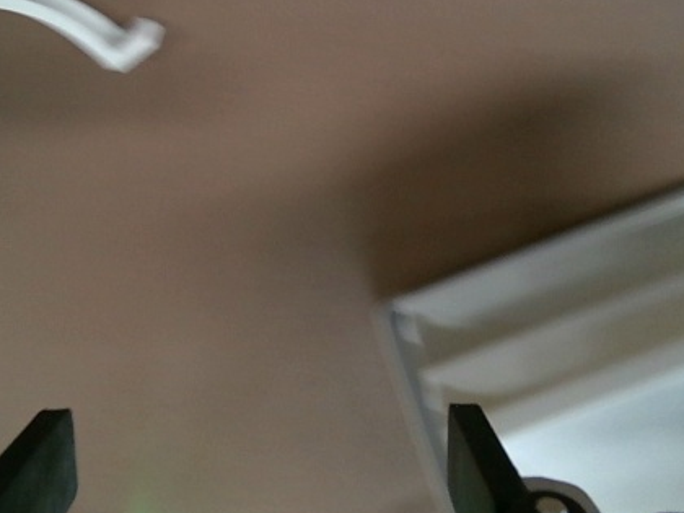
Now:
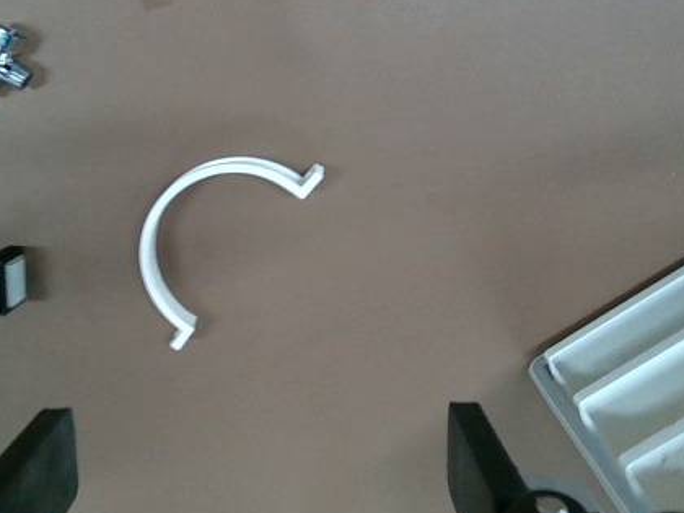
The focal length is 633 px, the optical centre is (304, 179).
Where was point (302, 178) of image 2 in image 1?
[118, 34]
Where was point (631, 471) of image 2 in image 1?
hidden
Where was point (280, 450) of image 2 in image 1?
[54, 368]
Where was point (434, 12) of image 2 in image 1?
out of view
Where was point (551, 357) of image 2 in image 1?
[404, 307]
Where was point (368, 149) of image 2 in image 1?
[231, 9]
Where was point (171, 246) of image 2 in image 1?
out of view
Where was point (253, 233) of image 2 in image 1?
[33, 101]
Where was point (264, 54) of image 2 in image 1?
out of view
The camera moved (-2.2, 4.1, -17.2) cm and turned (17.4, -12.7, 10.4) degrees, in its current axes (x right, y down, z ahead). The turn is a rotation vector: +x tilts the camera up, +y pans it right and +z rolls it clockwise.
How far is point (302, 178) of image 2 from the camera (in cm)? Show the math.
Match in image 1: (118, 34)
Lens distortion: small
Corrected for the turn = (118, 34) rotated by (-17.4, 12.7, -10.4) degrees = (261, 252)
Shift in y = 252 - 178 = 74 px
Pixels from centre = 252 - 179 = 73 px
Depth = (focal length * move down - pixels from centre * move ahead) / shift = (633 * 4.1 - 73 * (-17.2)) / 74 = (2595.3 - (-1255.6)) / 74 = 3850.9 / 74 = 52.0 cm
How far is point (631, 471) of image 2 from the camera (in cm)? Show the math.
Match in image 1: hidden, so can't triangulate
Estimated depth: about 42.8 cm
